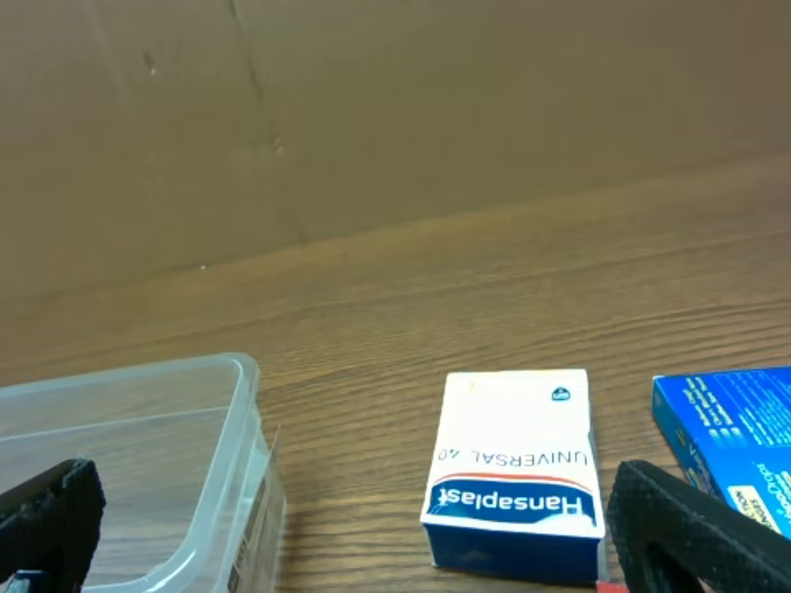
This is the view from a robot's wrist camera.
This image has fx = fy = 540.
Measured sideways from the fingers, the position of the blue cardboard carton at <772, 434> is 19.8 cm to the right.
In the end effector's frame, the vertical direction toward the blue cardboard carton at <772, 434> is down.
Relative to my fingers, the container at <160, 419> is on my left.
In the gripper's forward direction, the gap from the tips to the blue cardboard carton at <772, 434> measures 12.8 cm.
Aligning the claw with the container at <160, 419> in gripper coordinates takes 10.8 cm to the left and 12.0 cm down.
